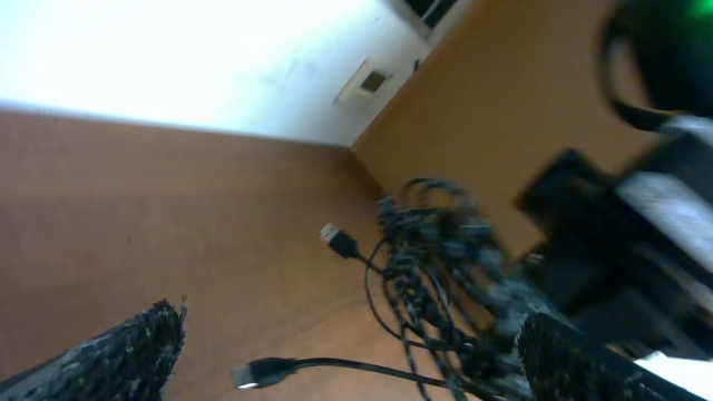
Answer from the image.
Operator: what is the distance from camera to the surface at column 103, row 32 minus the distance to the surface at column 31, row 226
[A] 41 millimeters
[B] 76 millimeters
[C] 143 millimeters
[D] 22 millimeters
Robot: [B]
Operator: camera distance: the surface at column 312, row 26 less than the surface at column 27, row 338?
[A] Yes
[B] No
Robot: [B]
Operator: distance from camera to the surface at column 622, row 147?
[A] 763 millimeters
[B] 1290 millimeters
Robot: [A]
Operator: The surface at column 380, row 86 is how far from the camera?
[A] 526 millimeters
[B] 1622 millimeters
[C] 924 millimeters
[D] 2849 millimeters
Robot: [C]
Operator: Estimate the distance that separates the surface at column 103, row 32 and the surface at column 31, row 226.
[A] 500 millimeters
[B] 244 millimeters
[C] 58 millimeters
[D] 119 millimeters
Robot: [B]
